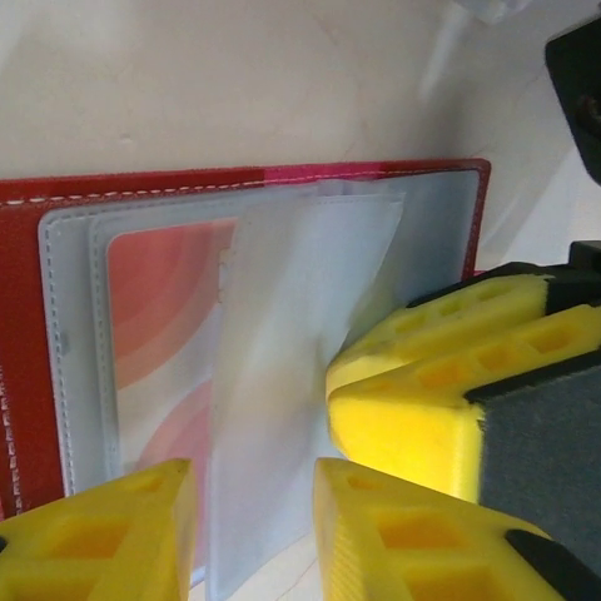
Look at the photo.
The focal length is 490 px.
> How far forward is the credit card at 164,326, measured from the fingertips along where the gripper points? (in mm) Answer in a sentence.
Depth-wise, along the approach, the credit card at 164,326 lies in front of the fingers by 14mm.
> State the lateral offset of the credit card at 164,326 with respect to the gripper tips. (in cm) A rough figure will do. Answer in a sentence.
Lining my fingers up with the credit card at 164,326 takes a sideways move of 2cm left.
